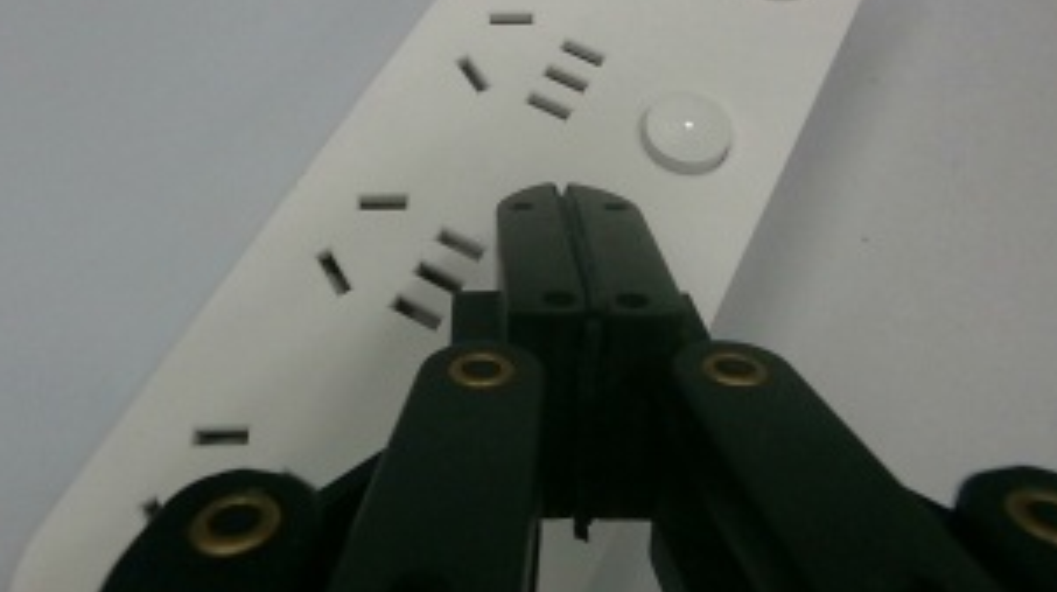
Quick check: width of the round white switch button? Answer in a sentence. The round white switch button is roughly 0.6 inches across.
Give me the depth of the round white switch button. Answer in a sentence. The round white switch button has a depth from the camera of 5.0 inches.
